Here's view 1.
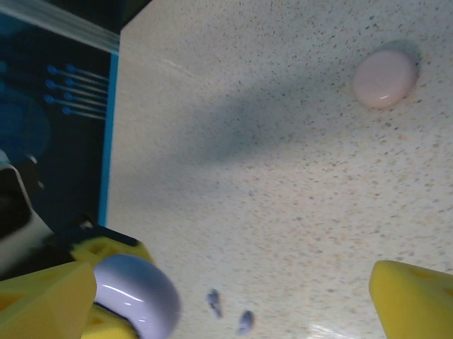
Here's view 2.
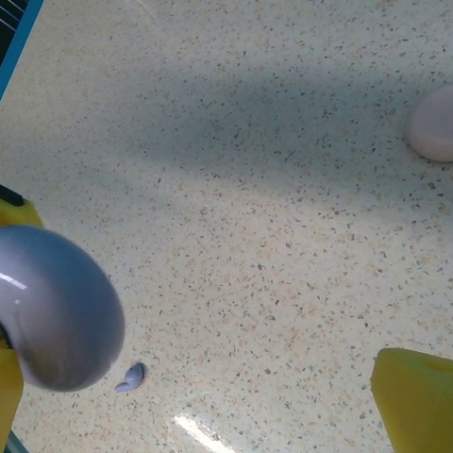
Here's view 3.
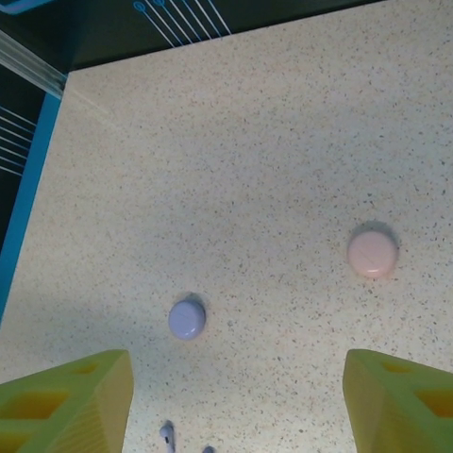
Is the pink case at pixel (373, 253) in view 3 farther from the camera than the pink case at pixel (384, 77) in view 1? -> Yes.
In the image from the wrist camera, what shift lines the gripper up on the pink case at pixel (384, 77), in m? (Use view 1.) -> 0.128 m right and 0.042 m up.
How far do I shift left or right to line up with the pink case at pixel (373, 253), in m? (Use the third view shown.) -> 0.140 m right.
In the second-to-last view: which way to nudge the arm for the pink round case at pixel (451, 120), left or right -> Right.
